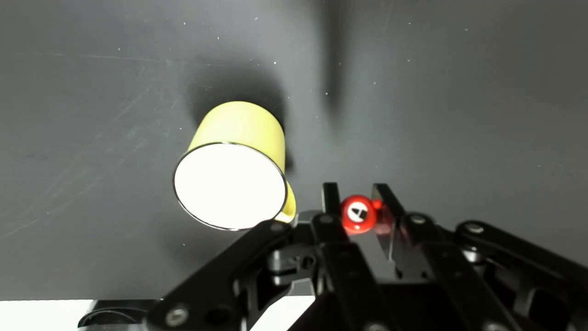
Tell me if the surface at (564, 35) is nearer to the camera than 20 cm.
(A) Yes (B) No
B
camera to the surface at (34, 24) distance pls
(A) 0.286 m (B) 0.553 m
A
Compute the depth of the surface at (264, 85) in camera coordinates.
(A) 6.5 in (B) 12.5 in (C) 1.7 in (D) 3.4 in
B
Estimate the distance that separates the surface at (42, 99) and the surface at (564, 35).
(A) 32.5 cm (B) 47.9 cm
B
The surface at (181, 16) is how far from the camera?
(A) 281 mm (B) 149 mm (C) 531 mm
A
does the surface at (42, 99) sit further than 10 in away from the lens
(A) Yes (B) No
A
